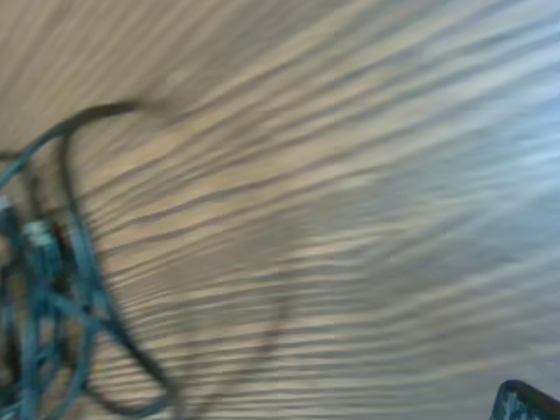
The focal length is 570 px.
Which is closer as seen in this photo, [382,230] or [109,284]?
[382,230]

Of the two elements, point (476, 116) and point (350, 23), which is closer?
point (476, 116)

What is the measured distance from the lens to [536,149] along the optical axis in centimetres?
14.6

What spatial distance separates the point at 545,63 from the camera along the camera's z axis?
14.4 cm

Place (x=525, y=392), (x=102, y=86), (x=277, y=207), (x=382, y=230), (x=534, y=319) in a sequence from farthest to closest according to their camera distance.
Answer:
(x=102, y=86) > (x=277, y=207) > (x=382, y=230) > (x=534, y=319) > (x=525, y=392)

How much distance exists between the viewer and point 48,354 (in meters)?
0.303

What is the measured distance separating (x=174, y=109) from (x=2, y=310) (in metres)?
0.196

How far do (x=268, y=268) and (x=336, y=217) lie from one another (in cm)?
3.4

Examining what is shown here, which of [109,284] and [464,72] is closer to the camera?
[464,72]

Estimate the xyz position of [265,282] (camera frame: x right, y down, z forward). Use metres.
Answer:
(-0.006, 0.026, 0.203)

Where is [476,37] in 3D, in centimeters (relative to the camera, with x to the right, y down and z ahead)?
(5.1, -4.5, 15.4)

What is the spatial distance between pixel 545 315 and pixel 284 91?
102 mm

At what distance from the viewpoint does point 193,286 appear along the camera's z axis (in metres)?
0.227

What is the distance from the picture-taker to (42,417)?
31.2 cm

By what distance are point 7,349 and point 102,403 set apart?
0.334 feet

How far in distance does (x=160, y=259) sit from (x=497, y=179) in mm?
141

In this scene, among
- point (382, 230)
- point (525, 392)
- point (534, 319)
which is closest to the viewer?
point (525, 392)

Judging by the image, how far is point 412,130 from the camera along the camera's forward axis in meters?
0.166

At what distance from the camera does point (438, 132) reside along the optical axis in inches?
6.36

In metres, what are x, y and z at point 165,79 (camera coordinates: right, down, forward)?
(-0.048, -0.054, 0.231)

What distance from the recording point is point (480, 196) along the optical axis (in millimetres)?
155

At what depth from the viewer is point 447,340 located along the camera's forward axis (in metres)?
0.163

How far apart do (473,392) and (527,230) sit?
0.046 meters
